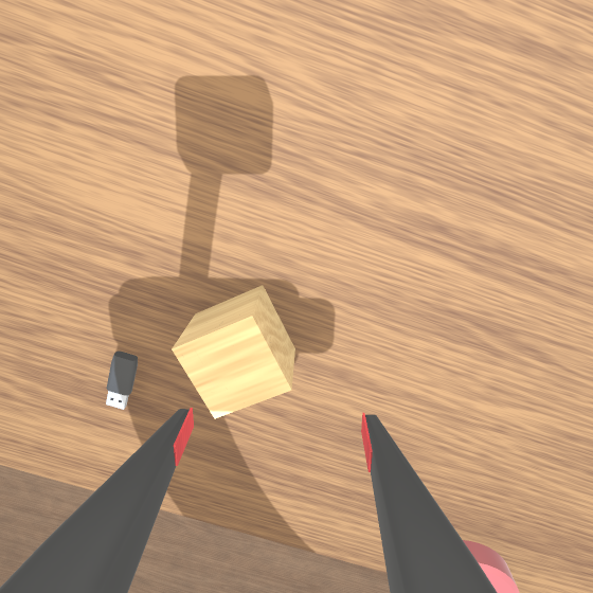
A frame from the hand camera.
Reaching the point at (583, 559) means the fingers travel 21.5 centimeters right, 19.5 centimeters down and 10.7 centimeters forward.
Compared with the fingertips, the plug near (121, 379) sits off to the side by 10.6 centimeters left.
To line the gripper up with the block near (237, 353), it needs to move 2.4 centimeters left.
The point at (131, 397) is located 16.2 centimeters from the end effector's fingertips.
